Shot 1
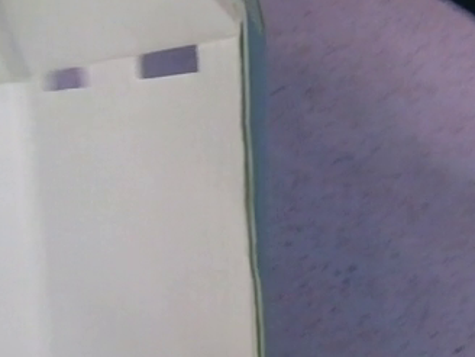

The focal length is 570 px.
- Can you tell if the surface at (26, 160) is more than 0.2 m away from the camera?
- nope
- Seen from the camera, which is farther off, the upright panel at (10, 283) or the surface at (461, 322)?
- The surface at (461, 322) is deeper.
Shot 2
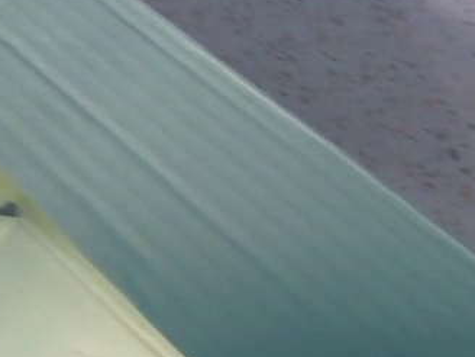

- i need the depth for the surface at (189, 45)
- I'd estimate 0.102 m.
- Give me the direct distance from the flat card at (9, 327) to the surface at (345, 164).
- Somewhere around 0.187 m.
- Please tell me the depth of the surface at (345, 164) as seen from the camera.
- The surface at (345, 164) sits about 0.090 m away.
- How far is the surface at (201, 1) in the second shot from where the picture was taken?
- It's about 0.249 m away.
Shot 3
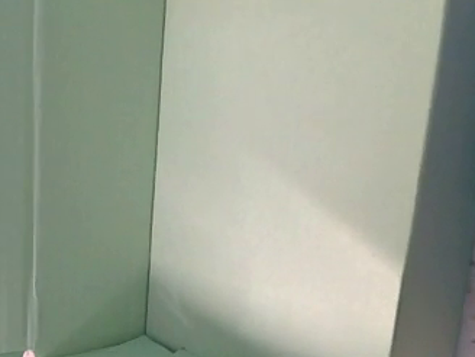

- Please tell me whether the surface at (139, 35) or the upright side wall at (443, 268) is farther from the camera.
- The surface at (139, 35), it's more distant.
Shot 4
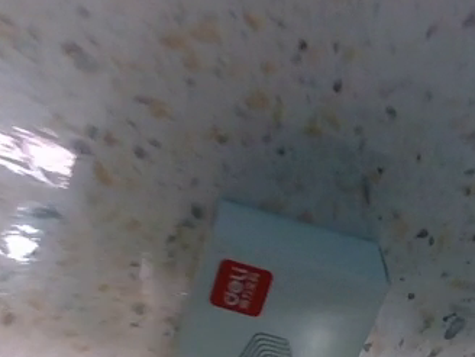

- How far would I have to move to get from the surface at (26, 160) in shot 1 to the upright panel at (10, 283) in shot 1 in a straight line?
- Close to 0.036 m.
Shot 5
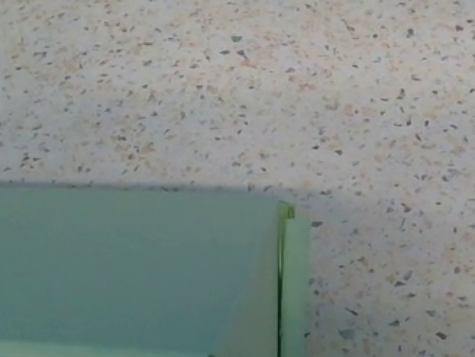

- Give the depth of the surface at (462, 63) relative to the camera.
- About 0.226 m from the camera.
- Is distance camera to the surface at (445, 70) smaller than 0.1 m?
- nope
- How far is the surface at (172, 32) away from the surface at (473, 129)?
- ~0.130 m
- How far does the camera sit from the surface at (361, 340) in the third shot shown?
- 0.130 m or so.
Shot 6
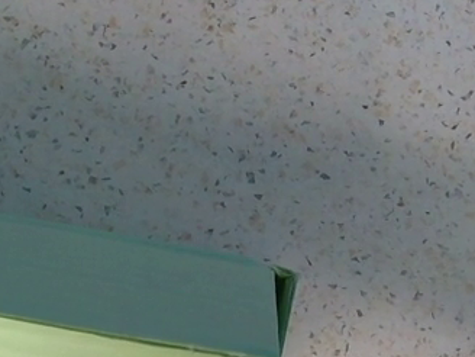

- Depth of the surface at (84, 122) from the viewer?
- Its depth is about 0.219 m.
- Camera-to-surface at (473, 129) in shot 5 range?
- That's 0.206 m.
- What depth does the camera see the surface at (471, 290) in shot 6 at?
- Close to 0.209 m.
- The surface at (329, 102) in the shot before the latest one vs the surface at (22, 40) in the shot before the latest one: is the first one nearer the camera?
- yep
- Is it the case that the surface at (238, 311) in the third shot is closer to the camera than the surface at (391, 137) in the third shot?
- nope
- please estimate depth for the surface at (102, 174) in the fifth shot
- Somewhere near 0.208 m.
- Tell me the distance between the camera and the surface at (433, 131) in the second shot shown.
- About 0.214 m.
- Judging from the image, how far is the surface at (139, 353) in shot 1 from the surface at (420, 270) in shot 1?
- Approximately 0.227 m.
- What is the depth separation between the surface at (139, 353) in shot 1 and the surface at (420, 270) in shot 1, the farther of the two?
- 0.187 m.
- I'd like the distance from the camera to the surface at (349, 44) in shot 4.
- Close to 0.090 m.
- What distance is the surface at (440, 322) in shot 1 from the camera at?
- Roughly 0.303 m.
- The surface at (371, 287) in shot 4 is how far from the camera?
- It's roughly 0.089 m from the lens.
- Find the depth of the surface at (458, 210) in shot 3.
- 0.099 m, roughly.
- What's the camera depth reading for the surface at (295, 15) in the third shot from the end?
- It's about 0.090 m away.
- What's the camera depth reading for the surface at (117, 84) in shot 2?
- Around 0.098 m.
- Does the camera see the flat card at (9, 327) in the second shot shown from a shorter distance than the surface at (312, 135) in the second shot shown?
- nope
